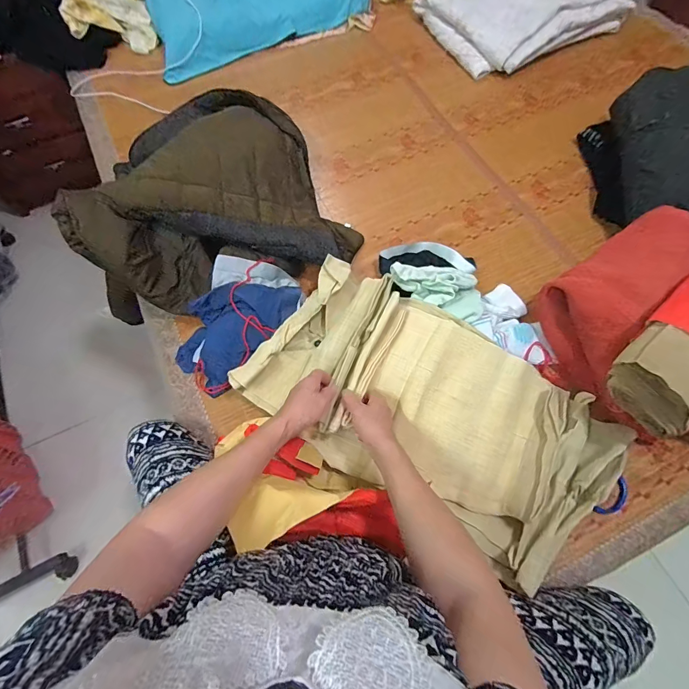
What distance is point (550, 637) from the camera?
0.490 meters

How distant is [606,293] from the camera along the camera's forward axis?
24.00 inches

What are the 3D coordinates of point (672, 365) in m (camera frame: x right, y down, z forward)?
(0.455, 0.029, 0.503)

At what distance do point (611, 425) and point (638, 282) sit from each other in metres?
0.250

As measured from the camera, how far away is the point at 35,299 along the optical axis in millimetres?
1608

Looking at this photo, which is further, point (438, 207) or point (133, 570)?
point (438, 207)

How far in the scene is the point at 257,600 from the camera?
0.282m

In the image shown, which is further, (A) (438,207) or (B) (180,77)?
(B) (180,77)

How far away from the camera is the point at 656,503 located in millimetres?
621

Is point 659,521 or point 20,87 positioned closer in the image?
point 659,521

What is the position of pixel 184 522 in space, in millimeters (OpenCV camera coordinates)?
(-172, 191, 390)

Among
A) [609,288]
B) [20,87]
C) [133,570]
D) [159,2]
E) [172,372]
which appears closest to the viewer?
[133,570]

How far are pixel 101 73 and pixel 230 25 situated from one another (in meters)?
0.396

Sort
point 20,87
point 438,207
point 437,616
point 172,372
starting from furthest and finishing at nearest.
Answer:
point 20,87
point 438,207
point 172,372
point 437,616

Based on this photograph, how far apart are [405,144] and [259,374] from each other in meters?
0.729

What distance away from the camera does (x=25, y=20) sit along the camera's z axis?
3.669 feet

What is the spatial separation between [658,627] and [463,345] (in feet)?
2.084

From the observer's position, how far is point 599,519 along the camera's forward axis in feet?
1.992

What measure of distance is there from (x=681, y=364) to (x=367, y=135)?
86.6cm

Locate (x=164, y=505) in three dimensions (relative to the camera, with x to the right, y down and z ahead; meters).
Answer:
(-0.191, 0.172, 0.386)

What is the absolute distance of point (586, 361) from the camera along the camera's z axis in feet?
2.128

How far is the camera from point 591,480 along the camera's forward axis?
57.6 cm

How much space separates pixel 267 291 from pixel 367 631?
22.04 inches
